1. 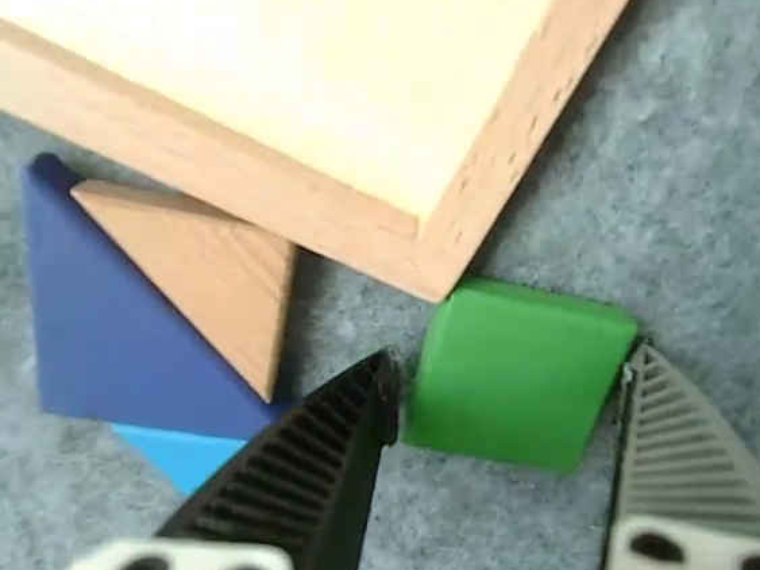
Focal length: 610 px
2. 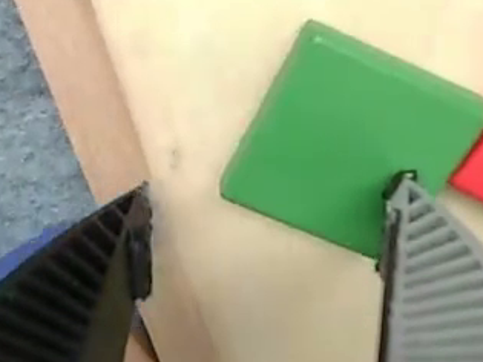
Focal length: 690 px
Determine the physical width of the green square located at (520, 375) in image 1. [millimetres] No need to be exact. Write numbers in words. thirty-five millimetres
